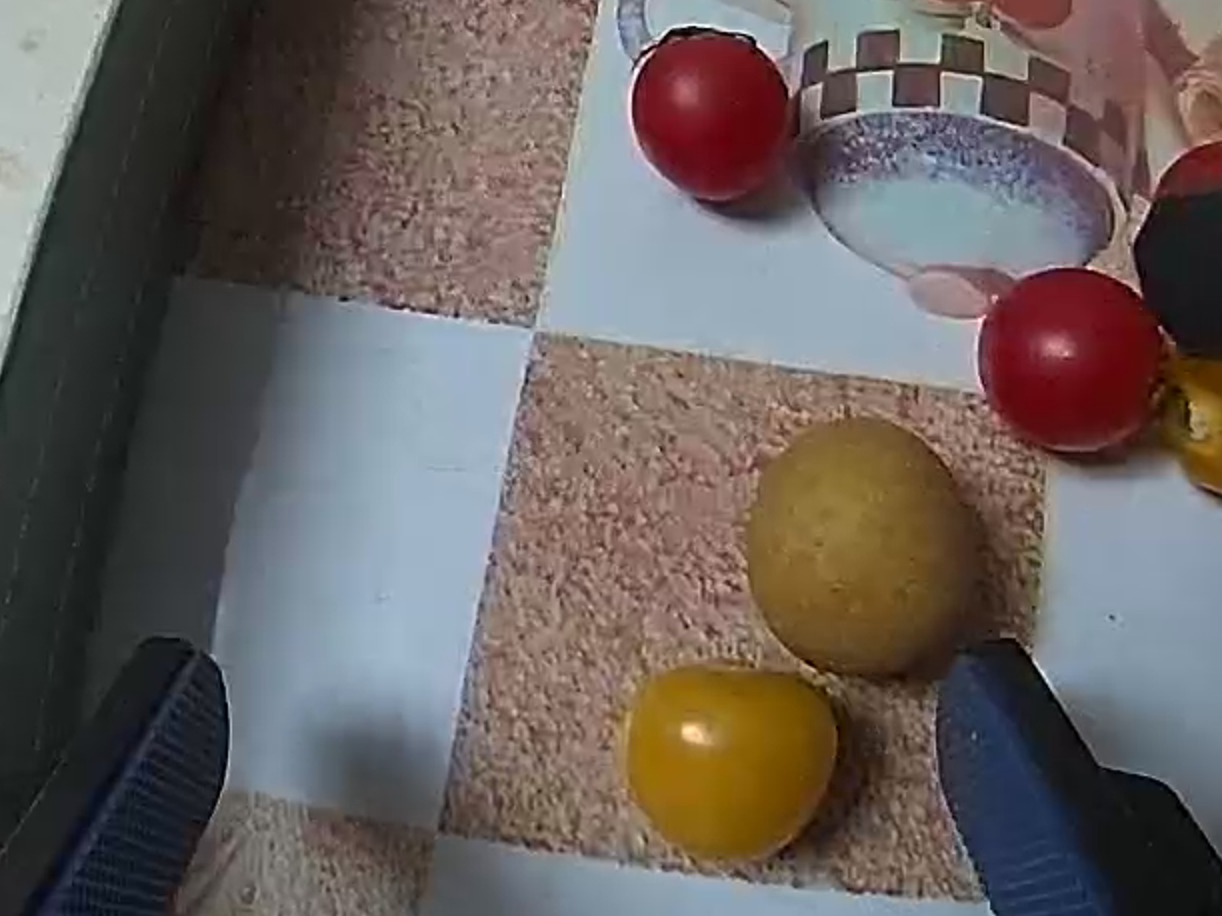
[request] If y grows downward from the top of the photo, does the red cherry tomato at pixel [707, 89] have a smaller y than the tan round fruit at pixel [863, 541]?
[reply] Yes.
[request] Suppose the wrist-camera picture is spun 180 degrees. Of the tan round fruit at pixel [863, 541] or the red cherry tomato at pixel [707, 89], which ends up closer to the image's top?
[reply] The tan round fruit.
